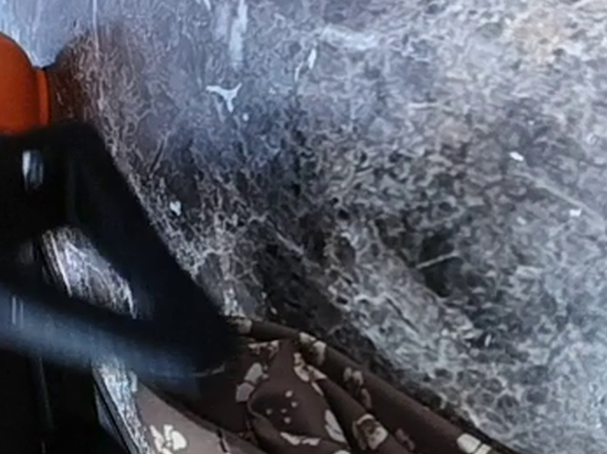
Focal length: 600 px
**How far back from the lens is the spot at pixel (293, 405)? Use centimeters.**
10.5

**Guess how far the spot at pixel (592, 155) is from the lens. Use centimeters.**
6.8

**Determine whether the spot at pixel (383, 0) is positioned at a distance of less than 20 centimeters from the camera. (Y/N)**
Y

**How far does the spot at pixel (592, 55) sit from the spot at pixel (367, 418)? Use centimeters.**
7.0

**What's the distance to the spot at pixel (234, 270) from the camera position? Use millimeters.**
150

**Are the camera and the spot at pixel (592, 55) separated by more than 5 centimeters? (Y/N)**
Y

